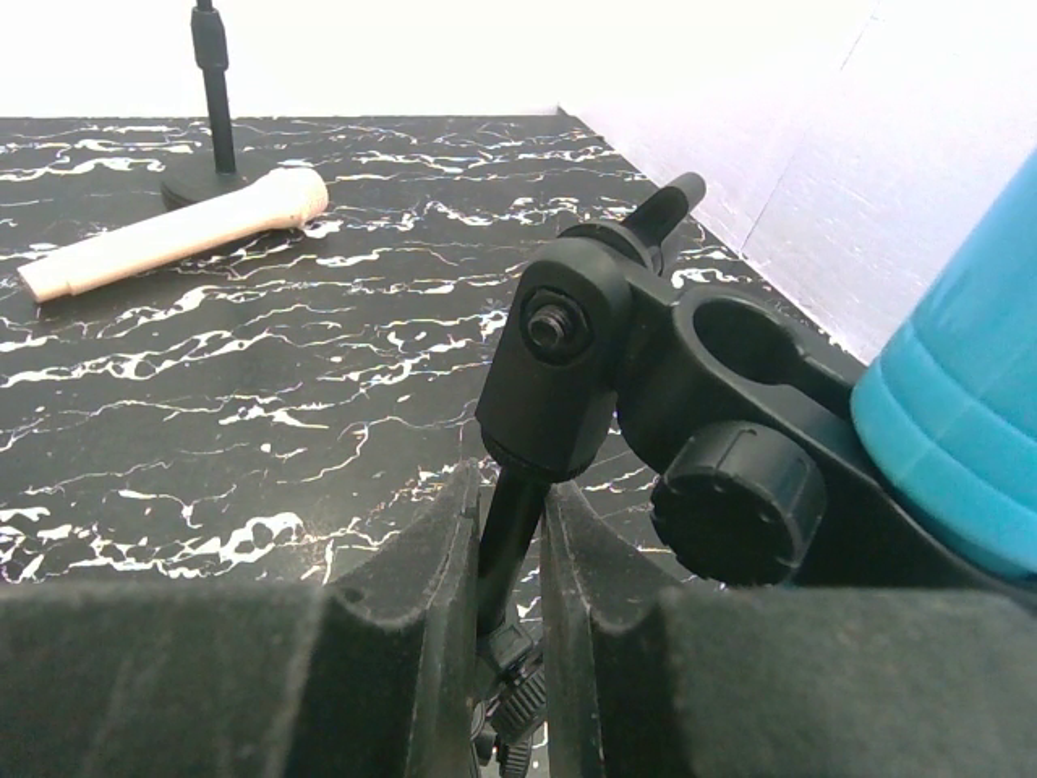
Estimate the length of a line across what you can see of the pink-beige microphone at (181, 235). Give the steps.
Real span ≈ 23.0 cm
Opposite edges: (31, 291), (323, 184)
Apparent span = sqrt((323 - 31)^2 + (291 - 184)^2) = 311 px
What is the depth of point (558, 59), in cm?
87.3
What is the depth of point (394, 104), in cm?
81.3
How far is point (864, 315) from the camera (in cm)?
57.2
